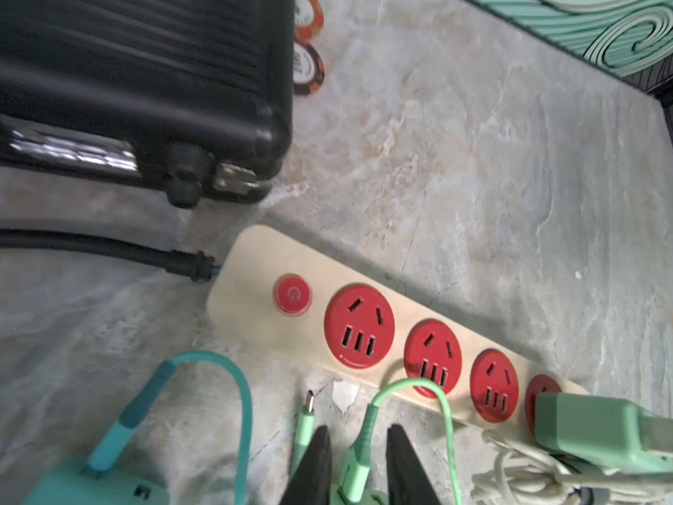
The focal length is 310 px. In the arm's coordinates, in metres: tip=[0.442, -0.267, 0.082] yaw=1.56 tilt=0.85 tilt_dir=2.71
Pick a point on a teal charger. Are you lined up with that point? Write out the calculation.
Teal charger: at (84, 497)
Going straight down, the gripper lands at: (305, 407)
Offset right in the image: about -0.077 m
Offset up in the image: about -0.018 m
Image right, in the arm's axes = (cos(yaw), sin(yaw)) = (cos(1.56), sin(1.56)) = (0.011, 1.000)
Image up, in the arm's axes = (-sin(yaw), cos(yaw)) = (-1.000, 0.011)
Move = offset right * image right + offset up * image up = -0.077 * (0.011, 1.000) + (-0.018) * (-1.000, 0.011) = (0.017, -0.077) m
Goal = tip + move = (0.442, -0.267) + (0.017, -0.077) = (0.459, -0.344) m
Distance to move = sqrt(0.017^2 + (-0.077)^2) = 0.079 m
Lined up (within 0.02 m)? 0.079 >= 0.02, so no
